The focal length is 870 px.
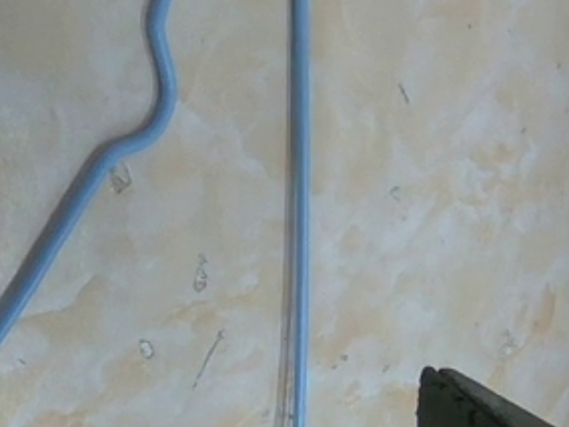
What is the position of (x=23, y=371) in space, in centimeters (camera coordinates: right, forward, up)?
(-6.4, 20.4, -3.9)

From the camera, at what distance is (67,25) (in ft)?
0.655

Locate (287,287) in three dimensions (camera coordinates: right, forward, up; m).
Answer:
(0.000, 0.260, -0.022)

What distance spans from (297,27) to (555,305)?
18.0 centimetres

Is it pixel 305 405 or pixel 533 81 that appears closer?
pixel 305 405

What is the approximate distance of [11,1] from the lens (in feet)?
0.622

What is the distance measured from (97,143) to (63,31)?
0.091 ft

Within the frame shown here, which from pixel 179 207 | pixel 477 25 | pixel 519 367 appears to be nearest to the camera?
pixel 179 207

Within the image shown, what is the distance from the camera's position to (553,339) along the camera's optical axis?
0.365m

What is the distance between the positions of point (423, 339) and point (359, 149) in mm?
78

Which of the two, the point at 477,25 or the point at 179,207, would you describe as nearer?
the point at 179,207

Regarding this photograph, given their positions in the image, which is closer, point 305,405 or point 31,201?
point 31,201

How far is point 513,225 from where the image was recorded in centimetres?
33.3

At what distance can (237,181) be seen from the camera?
0.241 metres

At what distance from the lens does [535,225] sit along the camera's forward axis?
343mm

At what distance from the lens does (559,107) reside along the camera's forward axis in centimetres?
34.0

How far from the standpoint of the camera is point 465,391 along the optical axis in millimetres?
134

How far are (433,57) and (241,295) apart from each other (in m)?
0.102

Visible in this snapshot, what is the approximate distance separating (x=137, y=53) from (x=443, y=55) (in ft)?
0.382

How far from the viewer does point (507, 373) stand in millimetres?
347

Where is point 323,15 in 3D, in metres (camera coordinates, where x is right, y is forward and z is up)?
(0.010, 0.254, 0.056)

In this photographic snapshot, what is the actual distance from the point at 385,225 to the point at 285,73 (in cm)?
6.6

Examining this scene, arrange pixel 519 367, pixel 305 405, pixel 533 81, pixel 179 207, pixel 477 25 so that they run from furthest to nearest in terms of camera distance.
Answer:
1. pixel 519 367
2. pixel 533 81
3. pixel 477 25
4. pixel 305 405
5. pixel 179 207
